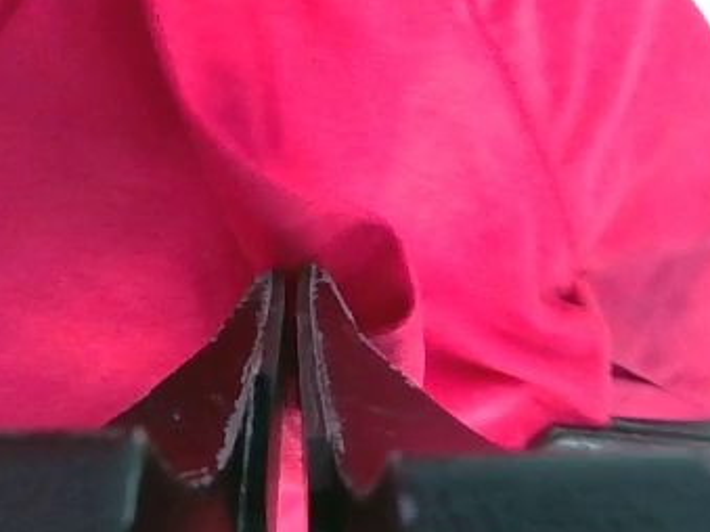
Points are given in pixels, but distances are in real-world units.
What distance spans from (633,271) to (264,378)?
0.717ft

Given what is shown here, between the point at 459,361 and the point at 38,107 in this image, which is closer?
the point at 38,107

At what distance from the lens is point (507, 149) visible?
198 mm

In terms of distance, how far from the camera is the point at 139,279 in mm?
153

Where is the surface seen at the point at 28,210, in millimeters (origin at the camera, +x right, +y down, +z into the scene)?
(-55, -9, 134)

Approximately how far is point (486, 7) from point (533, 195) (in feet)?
0.176

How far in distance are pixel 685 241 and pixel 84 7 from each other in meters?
0.250

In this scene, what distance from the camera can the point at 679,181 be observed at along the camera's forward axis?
0.285m

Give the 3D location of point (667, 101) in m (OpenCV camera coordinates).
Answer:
(0.096, -0.051, 0.256)

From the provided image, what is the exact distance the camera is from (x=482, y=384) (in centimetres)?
22.9

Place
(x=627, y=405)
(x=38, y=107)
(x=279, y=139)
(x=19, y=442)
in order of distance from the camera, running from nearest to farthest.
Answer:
(x=19, y=442) < (x=38, y=107) < (x=279, y=139) < (x=627, y=405)

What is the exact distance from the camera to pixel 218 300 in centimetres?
16.5

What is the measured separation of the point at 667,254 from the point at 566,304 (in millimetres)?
84

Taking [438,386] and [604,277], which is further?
[604,277]

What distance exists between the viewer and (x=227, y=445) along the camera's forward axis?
0.243 feet

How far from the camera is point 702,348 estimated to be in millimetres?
365

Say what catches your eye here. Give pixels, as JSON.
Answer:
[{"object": "pinched cloth", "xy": [327, 248]}]

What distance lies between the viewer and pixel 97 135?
0.135m
